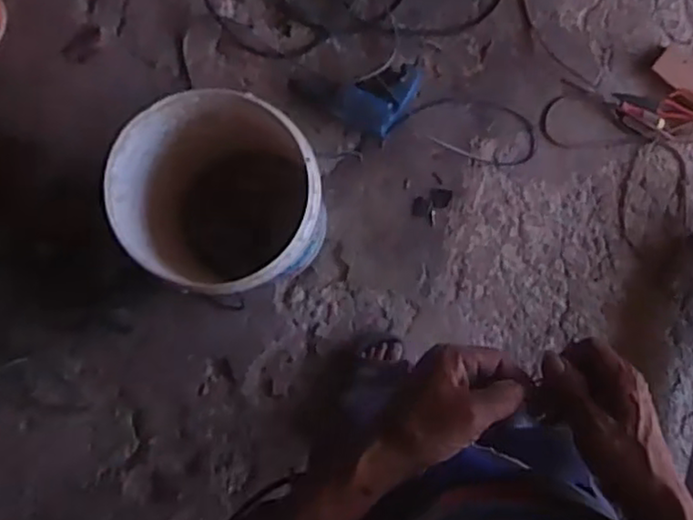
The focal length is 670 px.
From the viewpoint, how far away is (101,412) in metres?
1.410

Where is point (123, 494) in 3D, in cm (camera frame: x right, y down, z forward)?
(-42.0, 45.8, 140.5)

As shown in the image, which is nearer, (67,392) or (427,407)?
(427,407)

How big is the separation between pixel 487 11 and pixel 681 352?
2.808 feet

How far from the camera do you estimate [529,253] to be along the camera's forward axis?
137.6cm

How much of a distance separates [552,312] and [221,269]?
2.225 ft

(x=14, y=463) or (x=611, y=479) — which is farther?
(x=14, y=463)

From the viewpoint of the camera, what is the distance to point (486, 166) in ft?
4.532

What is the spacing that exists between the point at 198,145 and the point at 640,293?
93.8cm

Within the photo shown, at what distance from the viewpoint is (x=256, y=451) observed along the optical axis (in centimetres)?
139.0

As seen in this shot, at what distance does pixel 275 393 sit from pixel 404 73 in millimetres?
711

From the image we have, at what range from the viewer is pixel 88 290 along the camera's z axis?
1.394 metres

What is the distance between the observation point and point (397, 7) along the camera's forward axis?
1424mm

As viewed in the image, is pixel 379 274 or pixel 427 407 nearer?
pixel 427 407

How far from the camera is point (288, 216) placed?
128.1 centimetres

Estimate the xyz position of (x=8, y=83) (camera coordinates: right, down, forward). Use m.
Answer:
(-0.631, -0.340, 1.425)

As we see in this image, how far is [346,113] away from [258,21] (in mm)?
264

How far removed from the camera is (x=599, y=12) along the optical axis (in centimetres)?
138.0

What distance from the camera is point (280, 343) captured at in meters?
1.401

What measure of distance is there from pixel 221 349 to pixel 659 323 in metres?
0.922

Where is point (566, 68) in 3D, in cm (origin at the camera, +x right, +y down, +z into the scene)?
(47.6, -41.5, 137.5)
